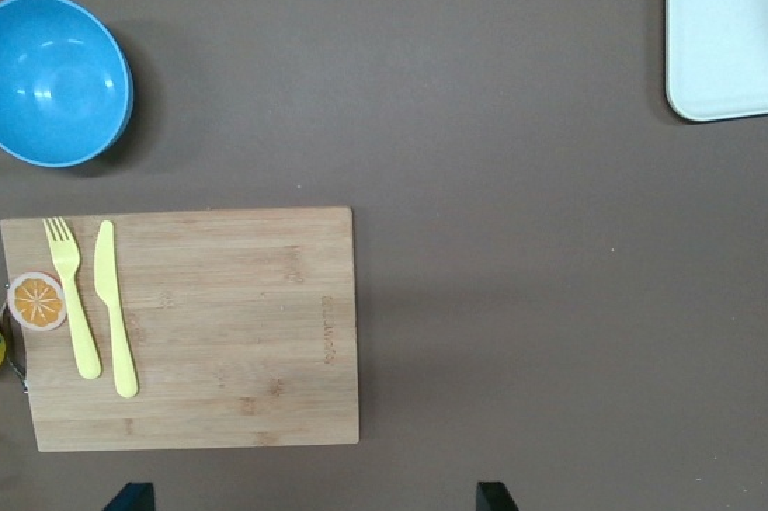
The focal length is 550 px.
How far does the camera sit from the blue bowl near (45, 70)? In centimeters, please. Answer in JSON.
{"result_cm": 48.0}

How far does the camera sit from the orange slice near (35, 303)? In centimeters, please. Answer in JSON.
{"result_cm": 52.1}

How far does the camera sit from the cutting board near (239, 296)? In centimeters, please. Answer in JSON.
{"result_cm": 52.4}

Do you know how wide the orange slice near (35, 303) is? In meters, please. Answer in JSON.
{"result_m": 0.056}

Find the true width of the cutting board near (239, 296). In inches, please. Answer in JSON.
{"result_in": 12.8}

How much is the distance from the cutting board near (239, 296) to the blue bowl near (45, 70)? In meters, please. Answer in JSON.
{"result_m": 0.264}

